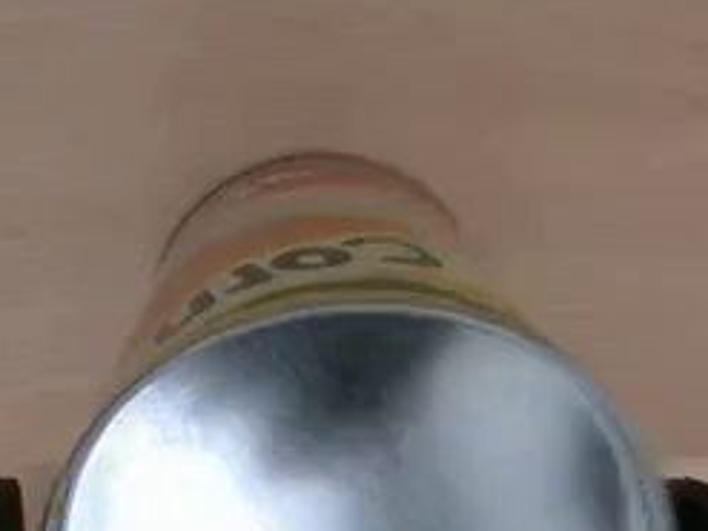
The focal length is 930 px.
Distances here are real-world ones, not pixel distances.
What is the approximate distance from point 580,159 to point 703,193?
2.6 centimetres

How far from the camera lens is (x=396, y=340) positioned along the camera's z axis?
0.330ft

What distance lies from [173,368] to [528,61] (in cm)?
11.5

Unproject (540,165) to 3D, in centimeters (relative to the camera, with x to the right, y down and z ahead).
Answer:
(3.7, -2.0, 19.3)

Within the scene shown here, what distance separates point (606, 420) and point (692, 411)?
120 millimetres

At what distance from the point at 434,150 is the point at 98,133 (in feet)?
0.219

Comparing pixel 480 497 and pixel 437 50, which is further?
pixel 437 50

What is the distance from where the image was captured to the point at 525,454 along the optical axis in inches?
4.05

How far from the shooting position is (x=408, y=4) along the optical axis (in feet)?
0.600

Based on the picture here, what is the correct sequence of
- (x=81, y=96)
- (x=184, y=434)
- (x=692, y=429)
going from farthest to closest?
(x=692, y=429) > (x=81, y=96) > (x=184, y=434)

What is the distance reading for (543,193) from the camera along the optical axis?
0.637 ft

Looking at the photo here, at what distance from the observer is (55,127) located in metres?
0.184

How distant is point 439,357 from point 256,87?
99mm

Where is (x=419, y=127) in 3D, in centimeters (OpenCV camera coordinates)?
(1.2, -2.7, 18.9)

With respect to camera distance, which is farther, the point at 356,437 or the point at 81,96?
the point at 81,96

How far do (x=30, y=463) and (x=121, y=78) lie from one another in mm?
87

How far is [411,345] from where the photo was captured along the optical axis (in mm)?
101

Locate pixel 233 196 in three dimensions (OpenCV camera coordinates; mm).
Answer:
(-23, -13, 176)

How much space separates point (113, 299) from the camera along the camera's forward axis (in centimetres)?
19.2

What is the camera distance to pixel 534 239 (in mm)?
197

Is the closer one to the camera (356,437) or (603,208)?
(356,437)

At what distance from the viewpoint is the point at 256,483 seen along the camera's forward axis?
0.339 ft

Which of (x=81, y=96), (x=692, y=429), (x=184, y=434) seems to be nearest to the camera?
(x=184, y=434)
